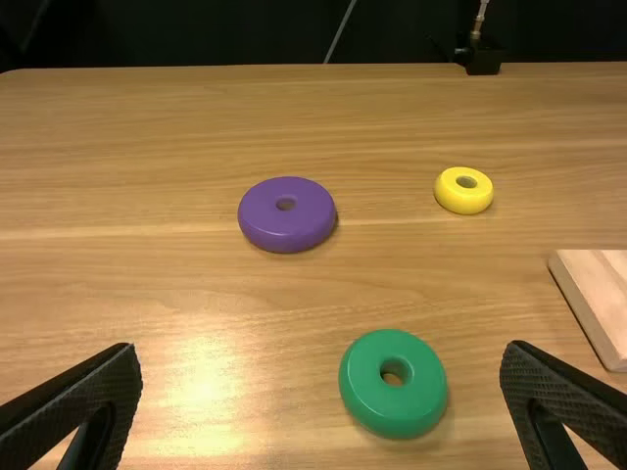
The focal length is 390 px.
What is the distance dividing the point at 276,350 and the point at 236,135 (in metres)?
0.262

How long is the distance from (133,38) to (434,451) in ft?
2.165

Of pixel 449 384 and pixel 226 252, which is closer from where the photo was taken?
pixel 449 384

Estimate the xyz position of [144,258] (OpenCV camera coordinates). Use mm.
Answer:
(-128, 19, 284)

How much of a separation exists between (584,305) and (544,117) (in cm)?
30.1

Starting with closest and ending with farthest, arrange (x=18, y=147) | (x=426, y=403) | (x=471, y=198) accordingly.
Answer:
(x=426, y=403)
(x=471, y=198)
(x=18, y=147)

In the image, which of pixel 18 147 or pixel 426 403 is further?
pixel 18 147

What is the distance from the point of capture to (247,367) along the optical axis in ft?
0.726

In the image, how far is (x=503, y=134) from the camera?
421 millimetres

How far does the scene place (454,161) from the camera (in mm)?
382

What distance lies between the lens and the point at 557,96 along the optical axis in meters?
0.497

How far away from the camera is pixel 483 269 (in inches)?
10.93

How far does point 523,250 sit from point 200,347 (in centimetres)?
24.3

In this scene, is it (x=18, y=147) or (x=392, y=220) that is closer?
(x=392, y=220)

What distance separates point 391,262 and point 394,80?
34.2 centimetres

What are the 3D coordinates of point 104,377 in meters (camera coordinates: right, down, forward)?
(-0.039, 0.026, 0.069)

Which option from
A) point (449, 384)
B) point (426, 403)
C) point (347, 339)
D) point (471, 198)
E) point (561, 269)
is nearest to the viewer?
point (426, 403)

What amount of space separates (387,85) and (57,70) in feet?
1.544

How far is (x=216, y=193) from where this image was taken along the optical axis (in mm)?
340

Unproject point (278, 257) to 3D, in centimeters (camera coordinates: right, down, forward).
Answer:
(-2.8, 1.8, 28.6)

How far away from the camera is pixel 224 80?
52.2 centimetres

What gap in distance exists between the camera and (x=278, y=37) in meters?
0.596

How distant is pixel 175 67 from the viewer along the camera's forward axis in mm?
558
